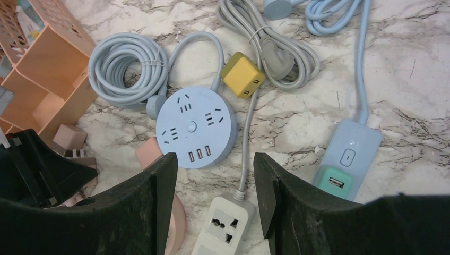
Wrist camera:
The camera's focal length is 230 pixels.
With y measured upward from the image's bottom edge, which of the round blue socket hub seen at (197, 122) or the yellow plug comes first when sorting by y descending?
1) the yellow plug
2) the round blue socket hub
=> 1) the yellow plug
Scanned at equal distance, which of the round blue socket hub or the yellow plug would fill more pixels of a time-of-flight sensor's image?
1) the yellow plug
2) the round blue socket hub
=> 2) the round blue socket hub
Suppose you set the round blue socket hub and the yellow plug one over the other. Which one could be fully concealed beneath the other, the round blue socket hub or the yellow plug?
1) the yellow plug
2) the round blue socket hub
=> 1) the yellow plug
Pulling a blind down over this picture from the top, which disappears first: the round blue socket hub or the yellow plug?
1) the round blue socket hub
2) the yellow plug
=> 2) the yellow plug
